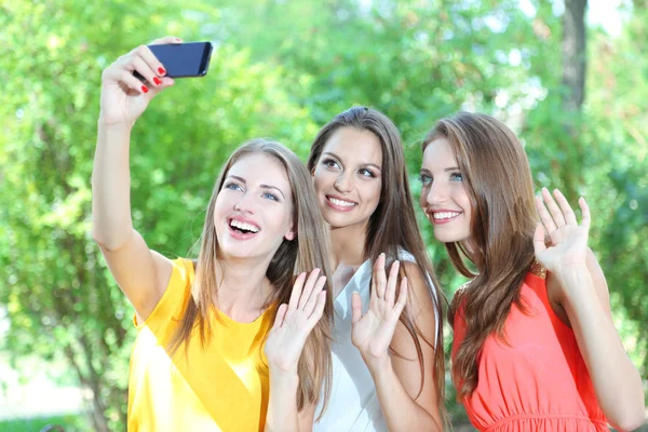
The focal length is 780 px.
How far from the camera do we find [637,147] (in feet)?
31.4

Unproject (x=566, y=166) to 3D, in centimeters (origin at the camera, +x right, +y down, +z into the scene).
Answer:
(198, -40, 637)

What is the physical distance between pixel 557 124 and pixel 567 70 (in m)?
2.24

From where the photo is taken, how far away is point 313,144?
3.20m

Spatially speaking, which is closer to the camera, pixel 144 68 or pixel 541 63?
pixel 144 68

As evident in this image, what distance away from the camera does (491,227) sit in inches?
103

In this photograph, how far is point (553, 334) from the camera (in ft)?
8.24

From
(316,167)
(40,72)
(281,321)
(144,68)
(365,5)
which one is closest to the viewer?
(144,68)

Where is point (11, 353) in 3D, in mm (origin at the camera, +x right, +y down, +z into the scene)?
(-2061, 908, 5133)

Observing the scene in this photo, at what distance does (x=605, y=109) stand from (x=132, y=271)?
13182 millimetres

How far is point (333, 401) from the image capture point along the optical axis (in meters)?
2.85

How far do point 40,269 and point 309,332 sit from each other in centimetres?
316

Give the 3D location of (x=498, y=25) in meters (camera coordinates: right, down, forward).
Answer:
(1.58, -1.73, 7.06)

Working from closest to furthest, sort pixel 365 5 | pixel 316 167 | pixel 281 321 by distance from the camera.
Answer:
pixel 281 321 < pixel 316 167 < pixel 365 5

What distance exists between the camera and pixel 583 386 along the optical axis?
2.51 meters

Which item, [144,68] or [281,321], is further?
[281,321]

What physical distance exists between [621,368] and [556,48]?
7.16 meters

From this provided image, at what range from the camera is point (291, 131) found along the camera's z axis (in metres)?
5.39

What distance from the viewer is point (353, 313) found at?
8.63ft

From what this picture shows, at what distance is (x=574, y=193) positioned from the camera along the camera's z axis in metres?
6.47

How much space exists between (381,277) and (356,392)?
1.70 feet

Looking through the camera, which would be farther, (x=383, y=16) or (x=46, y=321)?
(x=383, y=16)

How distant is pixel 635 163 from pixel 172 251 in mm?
4393
